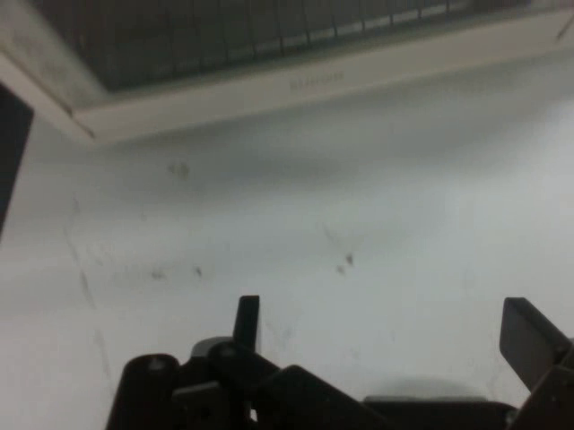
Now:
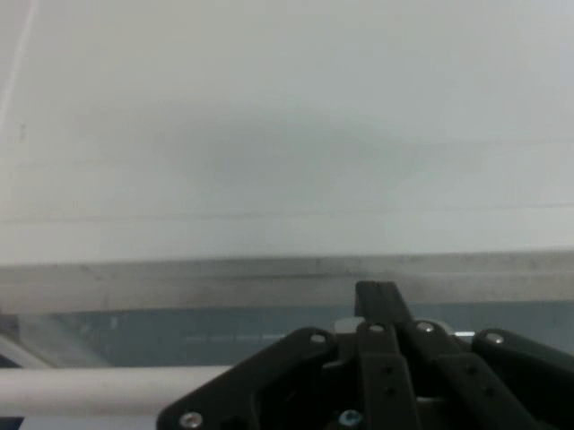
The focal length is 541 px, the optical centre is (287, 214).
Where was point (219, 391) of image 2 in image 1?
on the gripper
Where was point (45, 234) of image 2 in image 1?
out of view
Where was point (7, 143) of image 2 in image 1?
out of view
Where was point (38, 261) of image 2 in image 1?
out of view
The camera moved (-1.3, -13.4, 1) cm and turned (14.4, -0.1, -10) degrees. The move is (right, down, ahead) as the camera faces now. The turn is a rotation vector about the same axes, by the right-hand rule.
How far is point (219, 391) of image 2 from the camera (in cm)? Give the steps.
In image 1: it moves with the camera, so can't triangulate
Depth by eye ≈ 11.0 cm
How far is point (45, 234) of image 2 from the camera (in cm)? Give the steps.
In image 1: out of view, so can't triangulate
Depth by eye ≈ 23.3 cm
